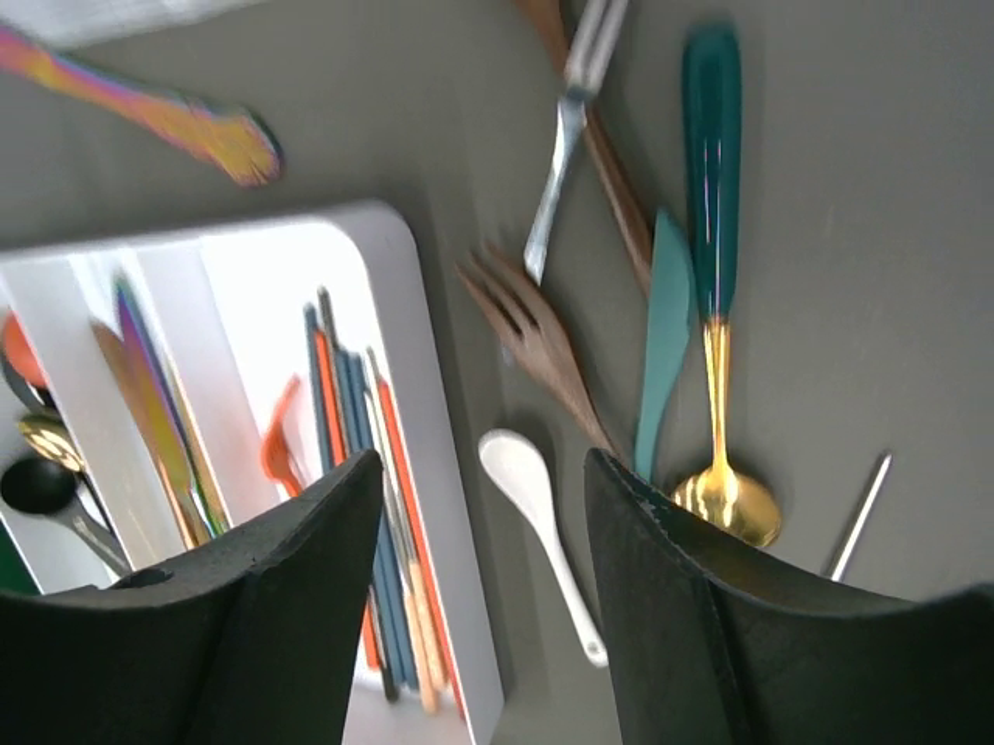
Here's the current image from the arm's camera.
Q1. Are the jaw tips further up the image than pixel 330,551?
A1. yes

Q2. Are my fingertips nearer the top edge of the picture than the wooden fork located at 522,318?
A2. no

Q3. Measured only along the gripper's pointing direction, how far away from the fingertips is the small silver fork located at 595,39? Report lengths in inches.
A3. ~4.2 inches

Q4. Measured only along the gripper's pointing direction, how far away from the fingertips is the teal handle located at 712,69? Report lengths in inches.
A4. ~3.6 inches

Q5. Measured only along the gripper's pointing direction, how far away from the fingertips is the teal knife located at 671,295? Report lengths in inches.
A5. ~2.5 inches

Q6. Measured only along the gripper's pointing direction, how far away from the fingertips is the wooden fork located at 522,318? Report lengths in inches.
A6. ~2.9 inches

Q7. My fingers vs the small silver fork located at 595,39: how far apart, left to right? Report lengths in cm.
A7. 3.3 centimeters to the right

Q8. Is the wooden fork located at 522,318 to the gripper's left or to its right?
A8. right

